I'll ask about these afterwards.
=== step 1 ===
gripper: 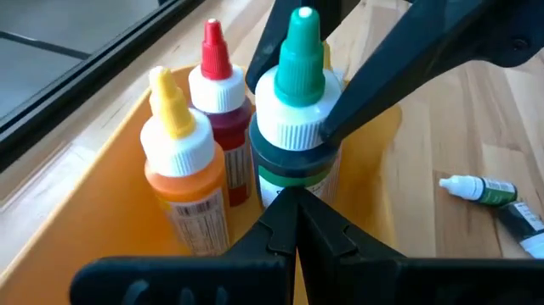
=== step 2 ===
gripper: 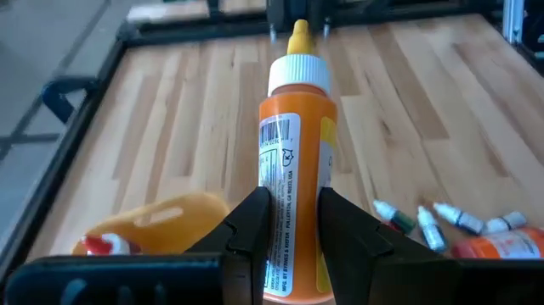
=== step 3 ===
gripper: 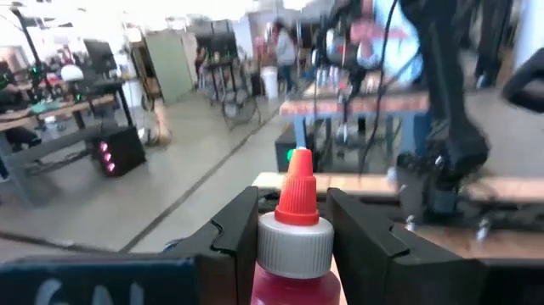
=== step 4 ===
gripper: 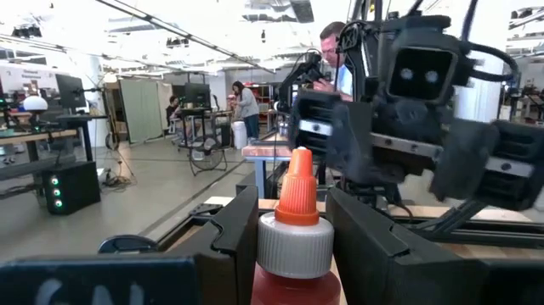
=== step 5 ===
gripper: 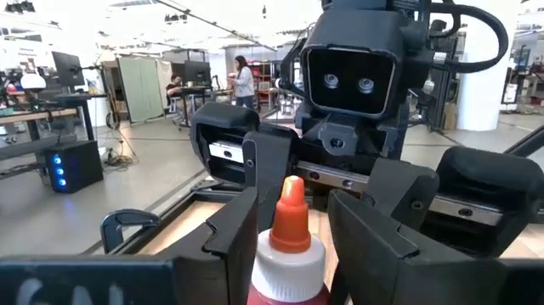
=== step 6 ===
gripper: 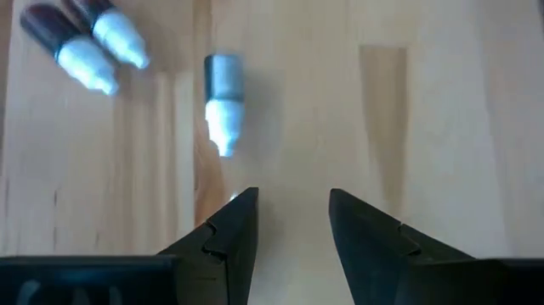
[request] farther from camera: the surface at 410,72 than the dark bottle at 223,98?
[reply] yes
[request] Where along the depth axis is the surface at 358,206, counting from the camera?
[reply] 87 mm
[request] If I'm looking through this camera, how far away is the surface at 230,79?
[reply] 132 mm
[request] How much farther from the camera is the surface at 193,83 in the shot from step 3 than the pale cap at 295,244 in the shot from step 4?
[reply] 5442 mm
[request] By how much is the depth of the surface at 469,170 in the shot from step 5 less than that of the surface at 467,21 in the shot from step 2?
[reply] 419 mm
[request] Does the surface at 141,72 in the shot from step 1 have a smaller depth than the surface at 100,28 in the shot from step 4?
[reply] yes
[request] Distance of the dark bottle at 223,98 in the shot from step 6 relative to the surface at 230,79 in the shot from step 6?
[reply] 10 mm
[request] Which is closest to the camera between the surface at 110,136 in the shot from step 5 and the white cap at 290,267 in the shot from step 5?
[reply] the white cap at 290,267 in the shot from step 5
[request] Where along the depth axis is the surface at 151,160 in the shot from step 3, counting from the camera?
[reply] 3569 mm
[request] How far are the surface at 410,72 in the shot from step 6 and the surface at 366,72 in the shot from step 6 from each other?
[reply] 28 mm
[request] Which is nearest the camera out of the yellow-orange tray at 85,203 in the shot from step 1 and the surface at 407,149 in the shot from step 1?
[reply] the yellow-orange tray at 85,203 in the shot from step 1
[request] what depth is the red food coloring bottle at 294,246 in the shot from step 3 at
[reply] 83 mm
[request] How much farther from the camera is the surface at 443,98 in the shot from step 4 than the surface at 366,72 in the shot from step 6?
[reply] 59 mm
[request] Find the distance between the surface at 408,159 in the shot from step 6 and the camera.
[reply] 156 mm
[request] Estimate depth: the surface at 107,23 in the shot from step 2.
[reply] 2526 mm
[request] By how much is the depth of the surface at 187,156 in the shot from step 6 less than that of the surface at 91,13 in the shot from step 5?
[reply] 4651 mm
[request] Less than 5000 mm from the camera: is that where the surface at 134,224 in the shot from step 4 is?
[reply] yes
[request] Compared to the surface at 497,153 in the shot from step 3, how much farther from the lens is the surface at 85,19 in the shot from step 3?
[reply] 1547 mm
